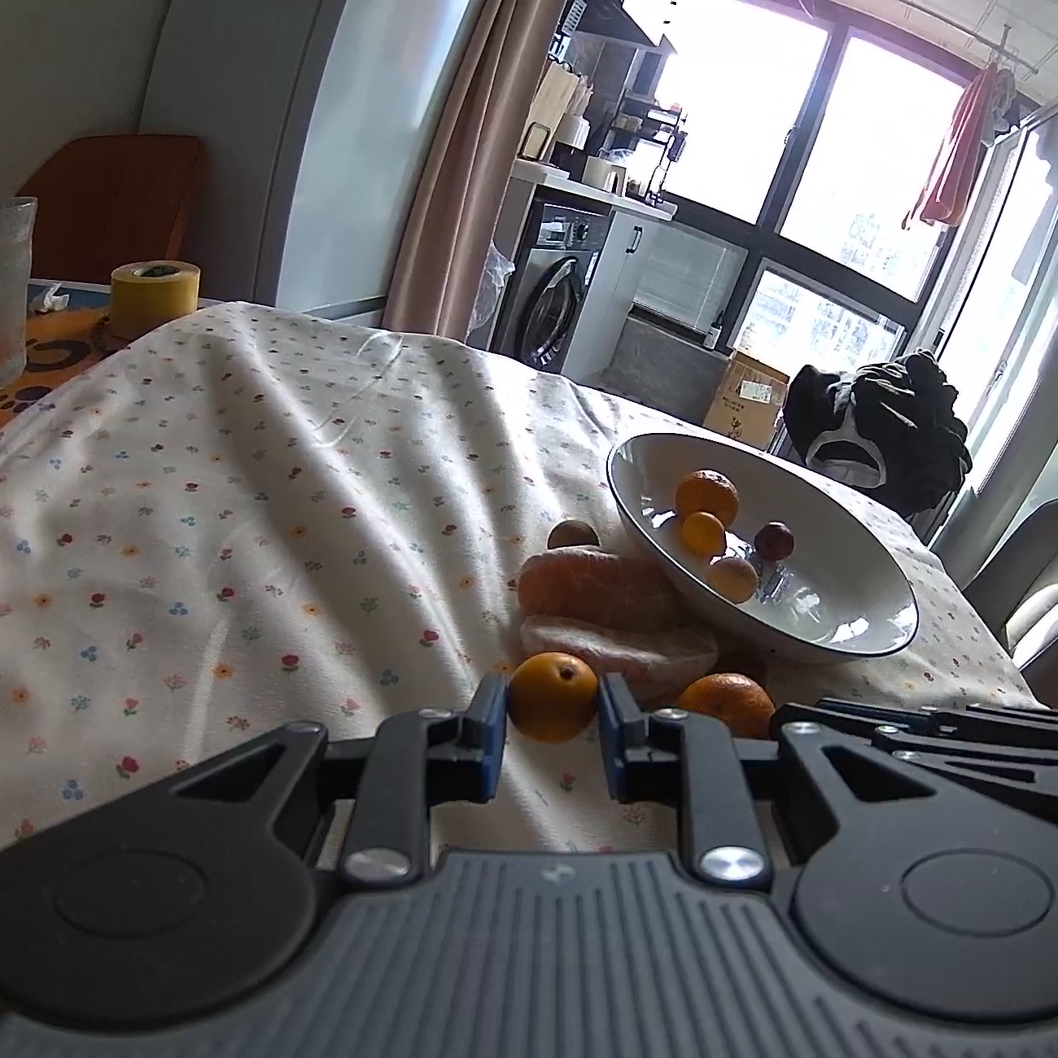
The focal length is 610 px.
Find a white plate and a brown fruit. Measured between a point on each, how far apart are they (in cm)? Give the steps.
White plate: at (845, 604), depth ≈ 34.9 cm
Brown fruit: at (705, 490), depth ≈ 35.5 cm
Offset in the image plane ≈ 11.6 cm
Depth offset = 35.5 − 34.9 = 0.6 cm
Total distance = √(offset in the image plane² + depth offset²) = √(11.6² + 0.6²) = 11.6 cm
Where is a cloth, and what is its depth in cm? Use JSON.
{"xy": [876, 427], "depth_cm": 111.6}
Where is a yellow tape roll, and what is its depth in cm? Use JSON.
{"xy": [148, 291], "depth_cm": 36.2}
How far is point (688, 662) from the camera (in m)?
0.24
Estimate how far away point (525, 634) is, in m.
0.24
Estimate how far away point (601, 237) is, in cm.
196.1
